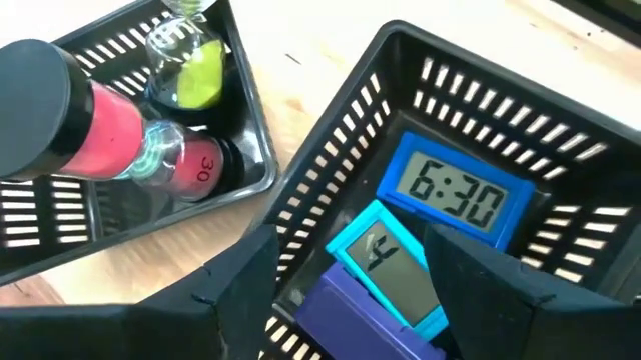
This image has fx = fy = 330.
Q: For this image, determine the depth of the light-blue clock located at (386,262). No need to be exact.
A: approximately 6 inches
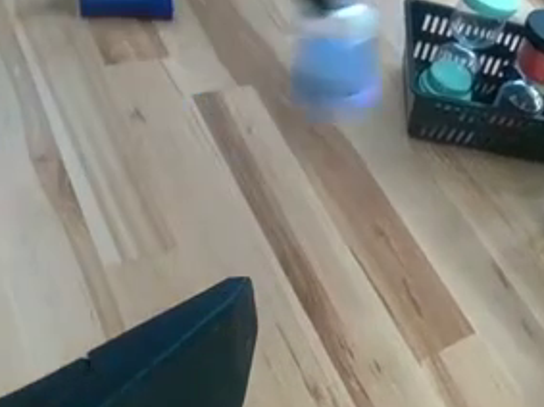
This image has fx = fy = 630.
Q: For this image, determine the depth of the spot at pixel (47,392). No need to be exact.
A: approximately 3 inches
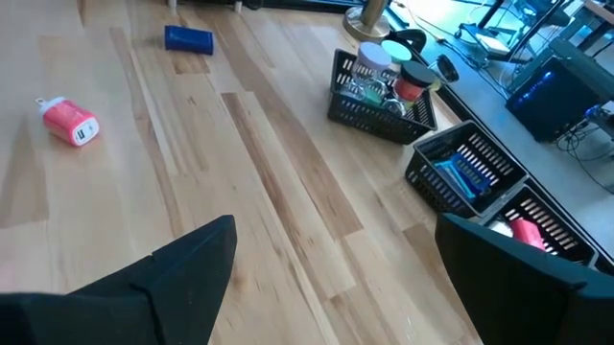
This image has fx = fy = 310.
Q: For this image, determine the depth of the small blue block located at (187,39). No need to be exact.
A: approximately 16 inches
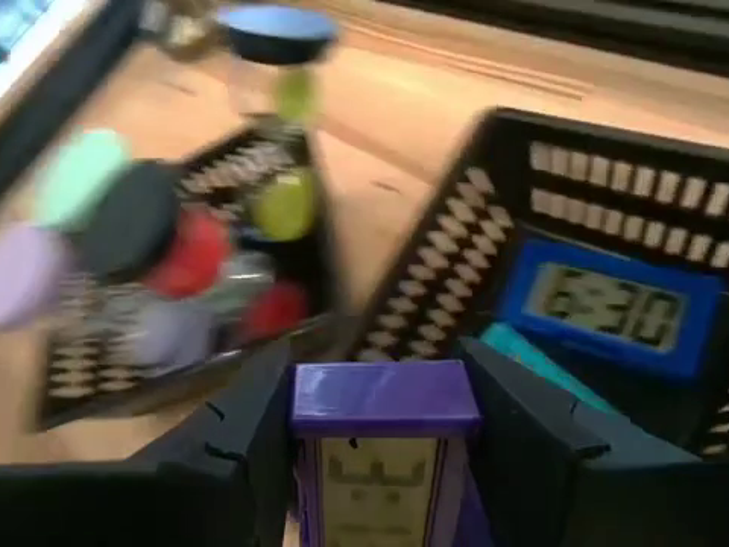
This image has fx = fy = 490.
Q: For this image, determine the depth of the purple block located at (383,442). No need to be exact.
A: approximately 3 inches
